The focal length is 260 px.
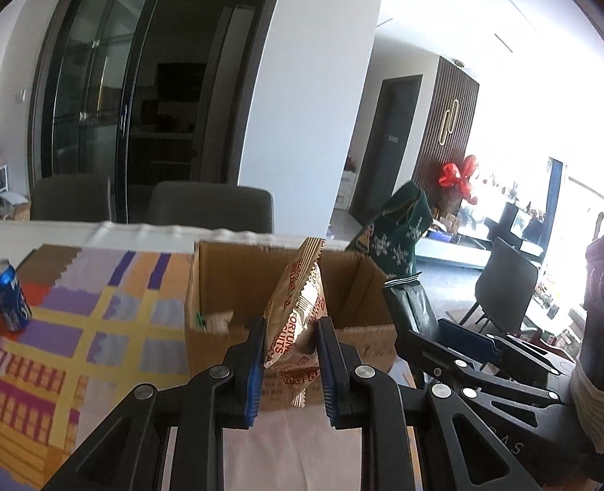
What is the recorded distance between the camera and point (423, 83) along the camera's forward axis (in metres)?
2.126

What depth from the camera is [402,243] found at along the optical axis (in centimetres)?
45.2

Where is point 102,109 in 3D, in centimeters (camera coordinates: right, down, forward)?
(-249.8, -179.7, 213.4)

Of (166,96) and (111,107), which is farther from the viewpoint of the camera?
(166,96)

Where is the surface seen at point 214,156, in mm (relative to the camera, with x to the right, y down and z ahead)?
(-529, -555, 1432)

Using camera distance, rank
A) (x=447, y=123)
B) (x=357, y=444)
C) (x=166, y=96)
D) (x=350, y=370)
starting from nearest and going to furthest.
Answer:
1. (x=350, y=370)
2. (x=357, y=444)
3. (x=447, y=123)
4. (x=166, y=96)

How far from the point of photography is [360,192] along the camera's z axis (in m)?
3.637

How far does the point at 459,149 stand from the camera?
7.562ft

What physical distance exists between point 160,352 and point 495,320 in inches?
62.98

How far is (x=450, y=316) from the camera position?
6.017ft

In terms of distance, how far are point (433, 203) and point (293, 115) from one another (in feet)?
6.689

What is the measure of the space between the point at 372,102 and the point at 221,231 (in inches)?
137.66

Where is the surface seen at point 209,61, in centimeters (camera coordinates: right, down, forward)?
(-55.1, -115.2, 119.9)

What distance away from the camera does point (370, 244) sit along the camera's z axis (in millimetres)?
454

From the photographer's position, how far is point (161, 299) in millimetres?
384

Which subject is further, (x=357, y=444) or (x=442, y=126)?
(x=442, y=126)

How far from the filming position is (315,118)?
1.291 metres

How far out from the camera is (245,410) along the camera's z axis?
61mm

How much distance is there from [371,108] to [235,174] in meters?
2.829

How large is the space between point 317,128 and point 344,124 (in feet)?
0.537

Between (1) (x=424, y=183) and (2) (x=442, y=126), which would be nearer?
(2) (x=442, y=126)

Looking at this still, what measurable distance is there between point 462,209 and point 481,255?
62.7 centimetres

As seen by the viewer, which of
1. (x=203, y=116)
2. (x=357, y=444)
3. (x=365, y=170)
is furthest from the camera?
(x=365, y=170)
